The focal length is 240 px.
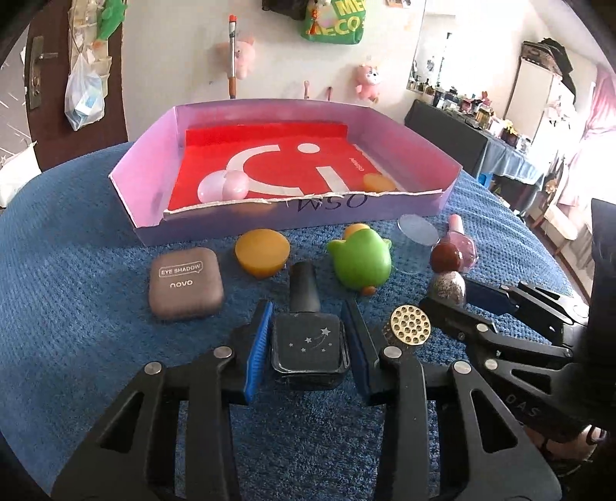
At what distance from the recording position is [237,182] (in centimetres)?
19.9

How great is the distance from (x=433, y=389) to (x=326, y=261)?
12.7 centimetres

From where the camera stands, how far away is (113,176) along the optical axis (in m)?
0.118

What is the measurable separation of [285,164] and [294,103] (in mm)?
115

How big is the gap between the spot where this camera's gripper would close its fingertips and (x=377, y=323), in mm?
52

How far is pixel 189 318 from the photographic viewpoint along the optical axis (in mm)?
130

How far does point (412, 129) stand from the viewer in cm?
135.7

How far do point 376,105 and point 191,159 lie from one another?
1.414 m

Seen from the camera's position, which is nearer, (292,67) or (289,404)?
(289,404)

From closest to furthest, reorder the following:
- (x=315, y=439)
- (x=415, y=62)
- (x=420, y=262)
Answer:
(x=315, y=439), (x=420, y=262), (x=415, y=62)

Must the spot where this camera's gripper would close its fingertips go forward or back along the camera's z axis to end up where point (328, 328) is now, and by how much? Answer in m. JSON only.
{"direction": "back", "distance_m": 0.030}

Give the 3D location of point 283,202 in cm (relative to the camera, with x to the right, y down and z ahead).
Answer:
(-1.6, -3.1, 16.3)

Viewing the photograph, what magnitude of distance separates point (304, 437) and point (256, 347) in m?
0.062

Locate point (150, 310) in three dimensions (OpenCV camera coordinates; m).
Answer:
(-0.101, 0.041, 0.127)

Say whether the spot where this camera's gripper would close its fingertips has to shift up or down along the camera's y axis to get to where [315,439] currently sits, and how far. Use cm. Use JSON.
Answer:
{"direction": "down", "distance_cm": 6.3}

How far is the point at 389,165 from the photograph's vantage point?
328 millimetres

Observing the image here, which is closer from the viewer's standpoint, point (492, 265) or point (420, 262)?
point (420, 262)

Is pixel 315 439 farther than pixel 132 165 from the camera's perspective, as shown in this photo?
No

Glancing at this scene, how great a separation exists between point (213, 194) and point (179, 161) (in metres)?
0.136

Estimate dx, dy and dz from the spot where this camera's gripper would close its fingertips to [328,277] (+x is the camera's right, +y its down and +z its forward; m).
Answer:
(0.017, -0.013, 0.038)

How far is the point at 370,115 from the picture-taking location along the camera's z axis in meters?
0.346

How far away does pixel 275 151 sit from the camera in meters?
0.309

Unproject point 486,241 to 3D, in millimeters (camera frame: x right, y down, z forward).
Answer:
(220, -6, 229)

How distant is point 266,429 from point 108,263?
16.9 centimetres

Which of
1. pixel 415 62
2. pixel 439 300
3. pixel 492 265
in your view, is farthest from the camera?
pixel 415 62

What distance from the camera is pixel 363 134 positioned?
0.375 m

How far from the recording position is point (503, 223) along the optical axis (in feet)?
0.914
